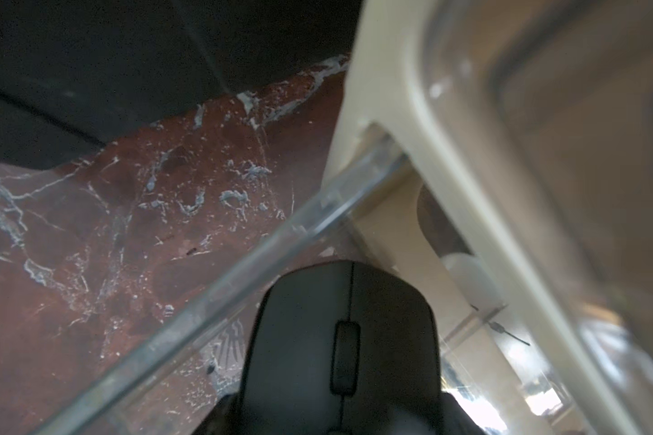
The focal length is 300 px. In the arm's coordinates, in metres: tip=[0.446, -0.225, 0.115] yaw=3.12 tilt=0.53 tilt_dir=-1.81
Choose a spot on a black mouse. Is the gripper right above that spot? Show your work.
Black mouse: pixel (339, 338)
Spot straight below the gripper: (336, 404)
Error right in the picture: about 0.000 m
Error up in the picture: about 0.021 m
Picture right, in the arm's axes = (cos(yaw), sin(yaw)) = (cos(3.12), sin(3.12)) = (-1.000, 0.022)
Picture up, in the arm's axes = (-sin(yaw), cos(yaw)) = (-0.022, -1.000)
Move = error right * picture right + error up * picture up = 0.000 * (-1.000, 0.022) + 0.021 * (-0.022, -1.000) = (0.000, -0.021) m
New position = tip + move = (0.446, -0.225) + (0.000, -0.021) = (0.446, -0.246) m
Length of the move = sqrt(0.000^2 + (-0.021)^2) = 0.021 m
Lined up (within 0.02 m)? 0.021 >= 0.02, so no
